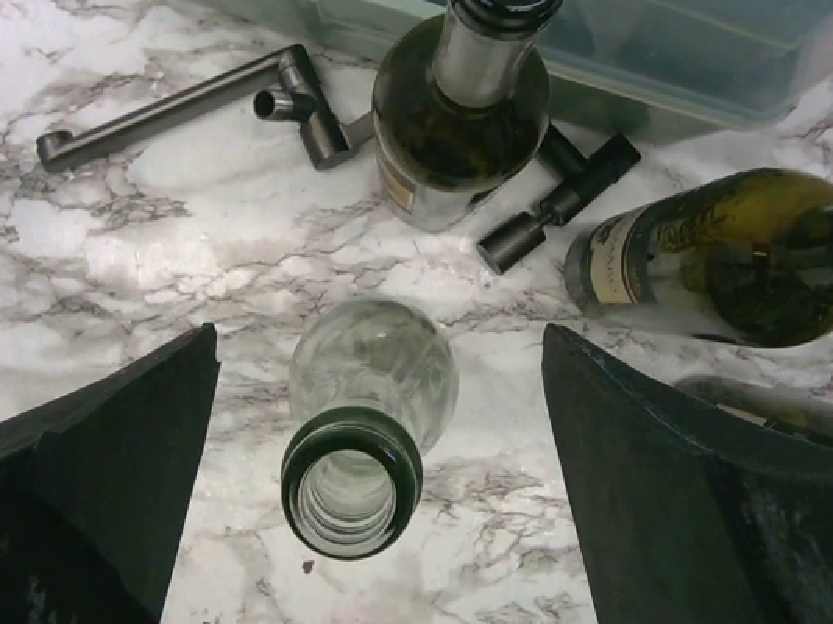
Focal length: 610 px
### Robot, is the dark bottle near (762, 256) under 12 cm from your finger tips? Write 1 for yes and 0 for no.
0

